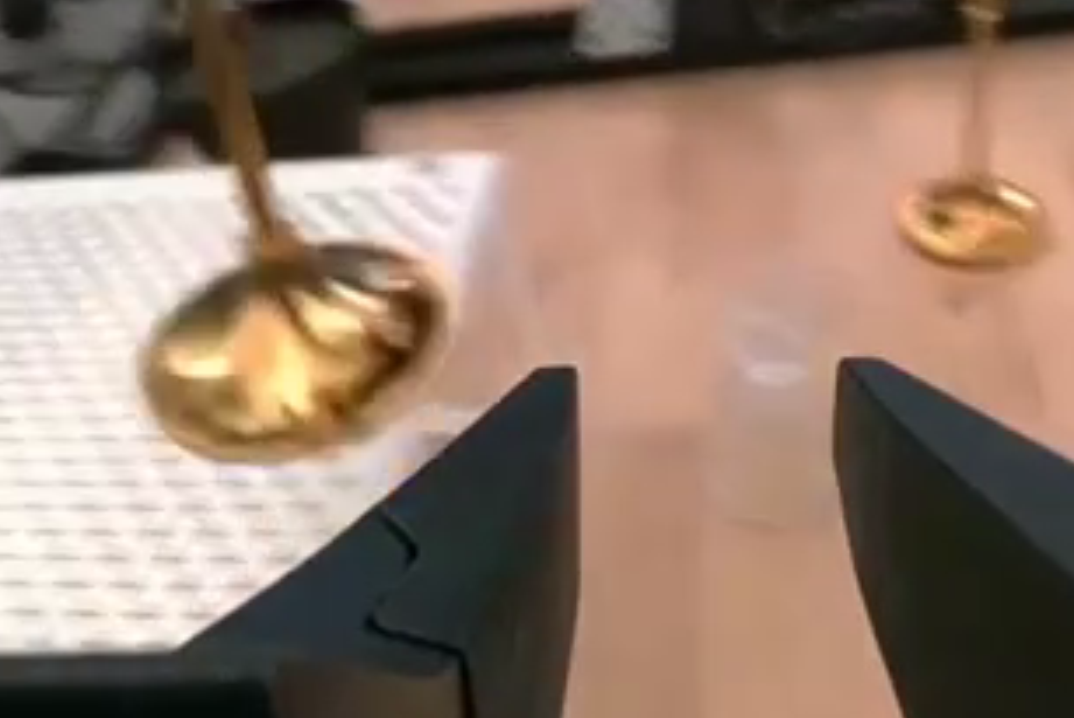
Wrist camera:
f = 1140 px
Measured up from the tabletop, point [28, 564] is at 13.7 centimeters.
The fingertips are 28.1 centimeters off the tabletop.
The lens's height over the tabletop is 36.3 centimeters.
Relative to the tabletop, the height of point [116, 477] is 13.7 centimeters.
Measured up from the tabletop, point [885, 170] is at 0.0 centimeters.
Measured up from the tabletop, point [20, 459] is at 13.6 centimeters.
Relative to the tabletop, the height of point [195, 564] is 13.7 centimeters.
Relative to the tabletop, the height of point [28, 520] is 13.7 centimeters.
